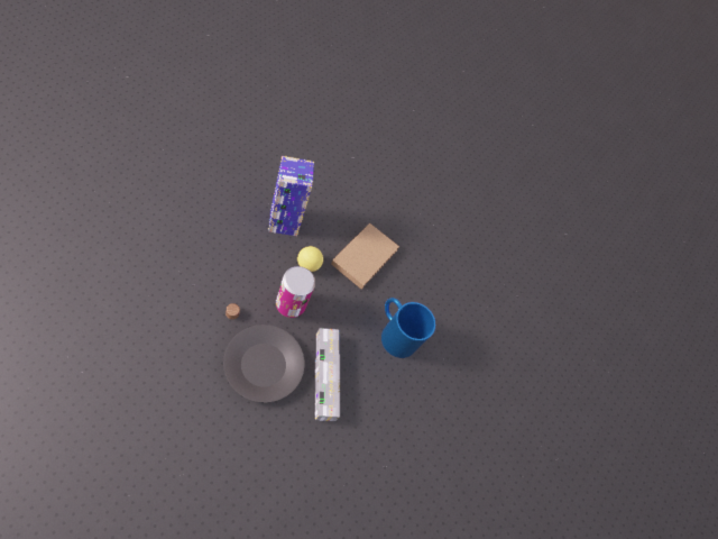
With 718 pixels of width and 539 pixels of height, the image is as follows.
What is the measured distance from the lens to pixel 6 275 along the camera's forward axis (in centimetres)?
109.5

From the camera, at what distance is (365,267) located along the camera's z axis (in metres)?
1.294

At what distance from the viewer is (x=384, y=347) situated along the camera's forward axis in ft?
4.045

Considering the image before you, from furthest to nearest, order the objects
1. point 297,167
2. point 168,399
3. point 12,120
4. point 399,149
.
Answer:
point 399,149 > point 12,120 > point 297,167 > point 168,399

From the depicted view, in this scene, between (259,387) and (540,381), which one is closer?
(259,387)

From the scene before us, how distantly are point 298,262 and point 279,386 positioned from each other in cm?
28.4

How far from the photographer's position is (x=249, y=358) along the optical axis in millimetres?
1139

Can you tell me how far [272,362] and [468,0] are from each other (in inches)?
58.33

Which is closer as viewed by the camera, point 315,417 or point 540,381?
point 315,417

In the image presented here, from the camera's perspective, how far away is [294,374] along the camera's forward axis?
3.734ft

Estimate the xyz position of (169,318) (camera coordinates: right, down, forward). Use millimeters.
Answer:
(-391, 101, 1140)

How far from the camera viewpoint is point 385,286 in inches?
51.51

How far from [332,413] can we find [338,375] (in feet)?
0.260

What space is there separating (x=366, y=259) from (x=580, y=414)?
23.67 inches

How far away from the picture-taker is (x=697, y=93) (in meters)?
2.015

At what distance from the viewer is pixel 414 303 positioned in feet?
3.868

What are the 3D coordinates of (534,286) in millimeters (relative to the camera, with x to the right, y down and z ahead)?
(443, 44, 1420)
